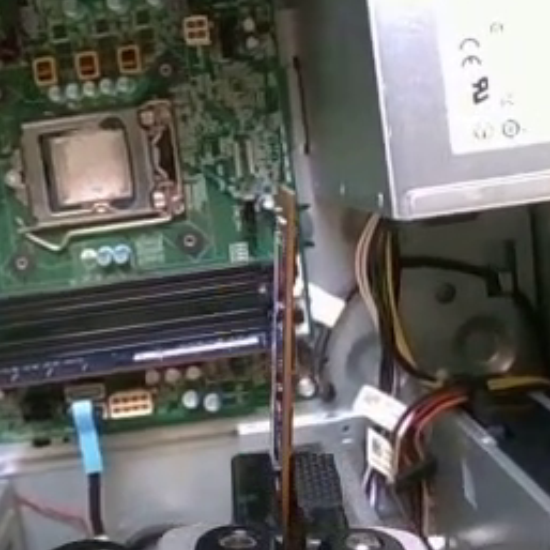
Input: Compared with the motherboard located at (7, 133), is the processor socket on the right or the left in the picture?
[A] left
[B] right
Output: B
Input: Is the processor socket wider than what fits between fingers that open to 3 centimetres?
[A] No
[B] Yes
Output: B
